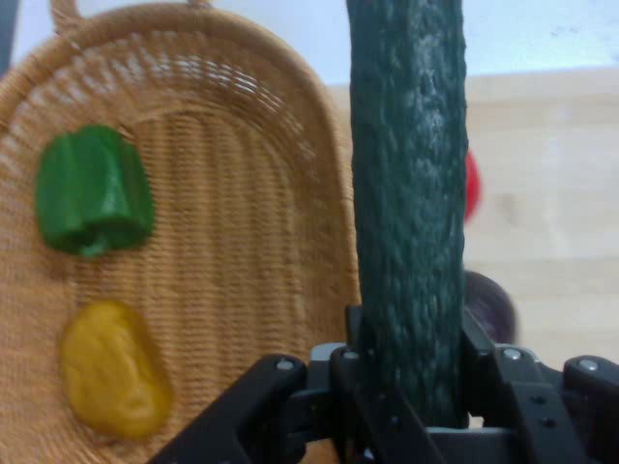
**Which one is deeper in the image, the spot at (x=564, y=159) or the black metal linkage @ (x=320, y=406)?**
spot at (x=564, y=159)

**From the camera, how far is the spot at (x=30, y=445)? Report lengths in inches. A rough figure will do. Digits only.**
15

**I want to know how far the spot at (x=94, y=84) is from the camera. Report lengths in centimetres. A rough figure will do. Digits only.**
43

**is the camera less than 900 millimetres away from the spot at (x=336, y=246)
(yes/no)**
Yes.

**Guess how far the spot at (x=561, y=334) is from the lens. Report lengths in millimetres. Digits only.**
390

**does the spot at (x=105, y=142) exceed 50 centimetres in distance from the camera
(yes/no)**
No.

